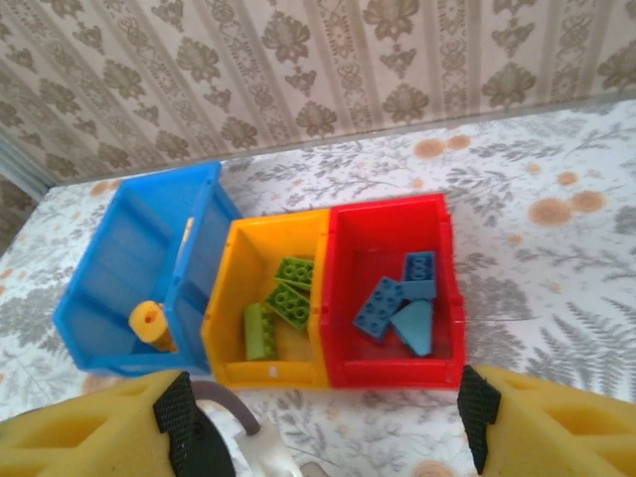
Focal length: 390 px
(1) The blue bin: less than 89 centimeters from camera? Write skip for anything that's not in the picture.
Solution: Yes.
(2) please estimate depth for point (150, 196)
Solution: Around 52.7 centimeters.
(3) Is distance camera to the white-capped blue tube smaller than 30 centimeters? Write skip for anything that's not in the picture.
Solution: skip
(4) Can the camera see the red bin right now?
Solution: Yes.
